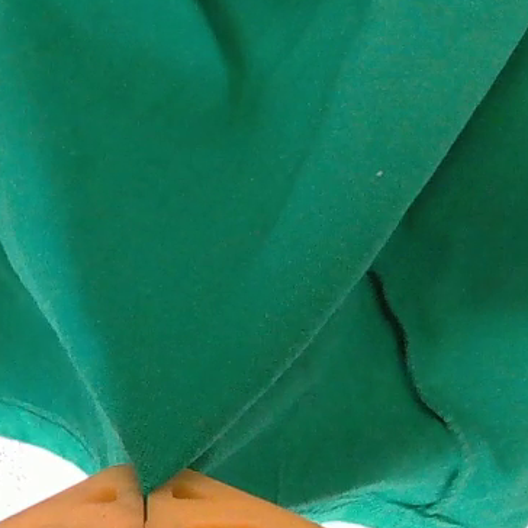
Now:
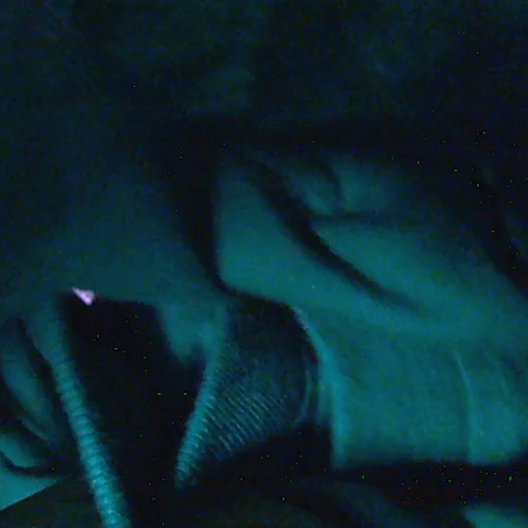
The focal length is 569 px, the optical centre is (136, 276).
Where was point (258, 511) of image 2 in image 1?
on the gripper
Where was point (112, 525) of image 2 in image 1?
on the gripper
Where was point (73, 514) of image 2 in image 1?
on the gripper
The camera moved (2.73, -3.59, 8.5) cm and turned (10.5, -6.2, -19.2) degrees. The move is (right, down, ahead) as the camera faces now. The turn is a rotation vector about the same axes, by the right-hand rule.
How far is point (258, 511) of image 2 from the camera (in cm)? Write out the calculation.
In image 1: it moves with the camera, so can't triangulate
Estimated depth: about 7.3 cm
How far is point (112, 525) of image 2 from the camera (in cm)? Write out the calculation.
In image 1: it moves with the camera, so can't triangulate
Estimated depth: about 7.0 cm
